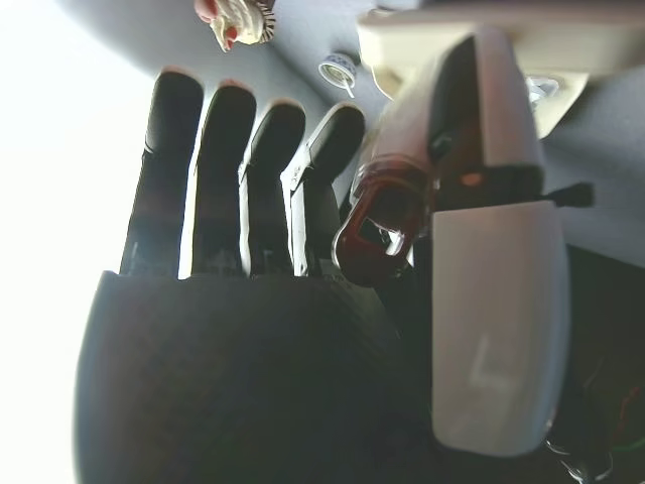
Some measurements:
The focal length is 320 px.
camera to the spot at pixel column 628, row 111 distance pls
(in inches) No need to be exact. 9 inches
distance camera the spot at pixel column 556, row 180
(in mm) 394 millimetres
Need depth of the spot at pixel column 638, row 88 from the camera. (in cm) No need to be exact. 21 centimetres
